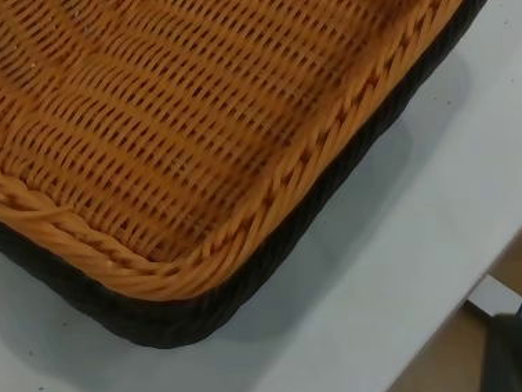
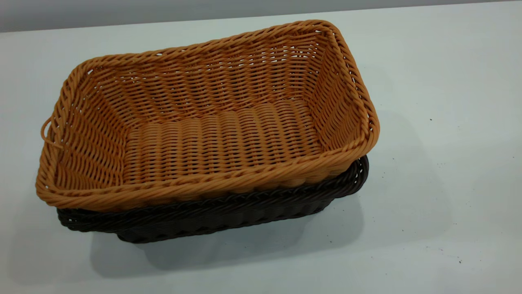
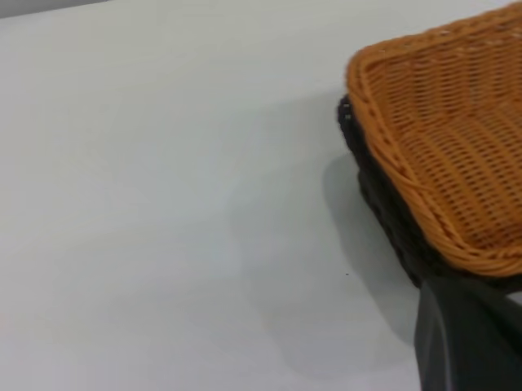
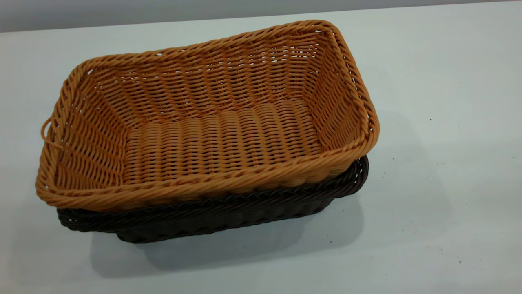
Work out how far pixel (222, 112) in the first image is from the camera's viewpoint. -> It's roughly 20.8 in from the lens.
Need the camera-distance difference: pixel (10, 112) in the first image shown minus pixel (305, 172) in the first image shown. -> Something like 5.0 in.
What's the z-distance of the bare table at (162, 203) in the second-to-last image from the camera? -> The depth is 19.9 in.
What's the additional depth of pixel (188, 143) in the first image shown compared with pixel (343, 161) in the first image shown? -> My estimate is 3.2 in.
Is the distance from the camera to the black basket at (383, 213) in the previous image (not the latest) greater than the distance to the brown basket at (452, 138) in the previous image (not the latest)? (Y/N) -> N
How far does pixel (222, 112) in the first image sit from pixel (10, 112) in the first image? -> That's roughly 5.2 in.
